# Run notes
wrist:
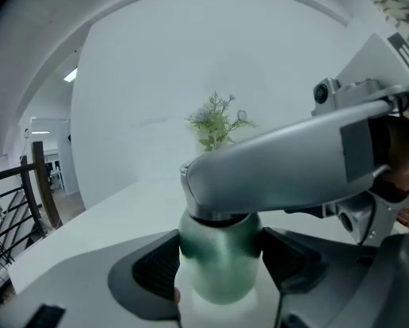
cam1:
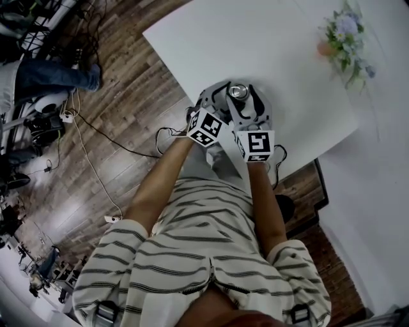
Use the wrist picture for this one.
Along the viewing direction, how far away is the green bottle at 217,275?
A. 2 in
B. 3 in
B
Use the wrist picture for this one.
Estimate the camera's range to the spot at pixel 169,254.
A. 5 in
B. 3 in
B
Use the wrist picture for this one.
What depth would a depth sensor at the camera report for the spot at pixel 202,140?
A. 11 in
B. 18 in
B
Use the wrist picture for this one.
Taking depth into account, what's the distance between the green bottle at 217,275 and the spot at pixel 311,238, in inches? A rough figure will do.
3 in
